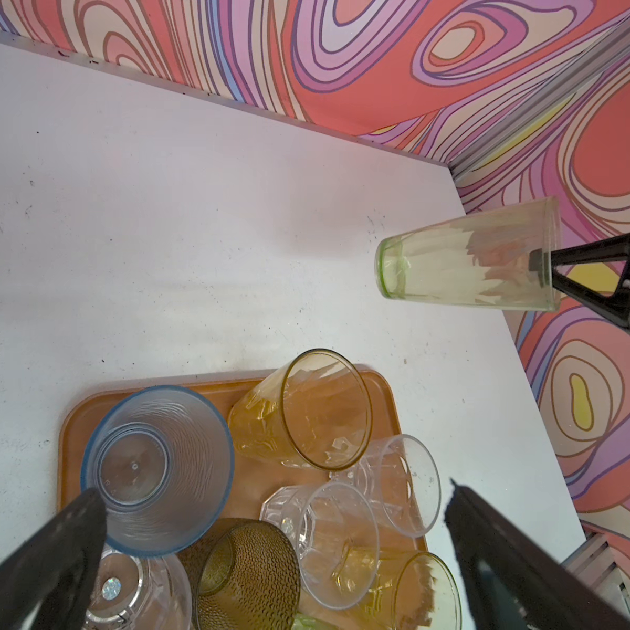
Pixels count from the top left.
**Question:** Measure the gap from the fingertips to the tray near 260,478. Roughly is fine.
**Answer:** The fingertips are 29 centimeters from the tray near 260,478.

